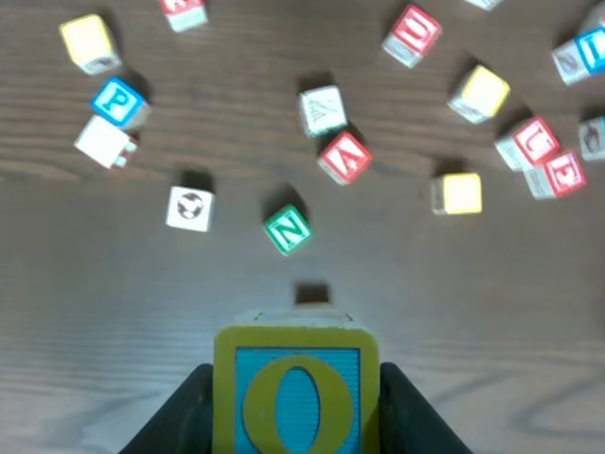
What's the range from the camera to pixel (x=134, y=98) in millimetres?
approx. 345 mm
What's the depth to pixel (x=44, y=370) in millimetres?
approx. 370 mm
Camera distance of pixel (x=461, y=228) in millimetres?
approx. 401 mm
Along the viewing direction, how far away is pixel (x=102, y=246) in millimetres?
approx. 373 mm
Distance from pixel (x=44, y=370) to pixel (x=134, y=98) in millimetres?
approx. 238 mm
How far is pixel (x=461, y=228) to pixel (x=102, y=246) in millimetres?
approx. 308 mm
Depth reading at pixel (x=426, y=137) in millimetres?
approx. 397 mm
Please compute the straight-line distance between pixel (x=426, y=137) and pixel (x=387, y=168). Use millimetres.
approx. 44 mm
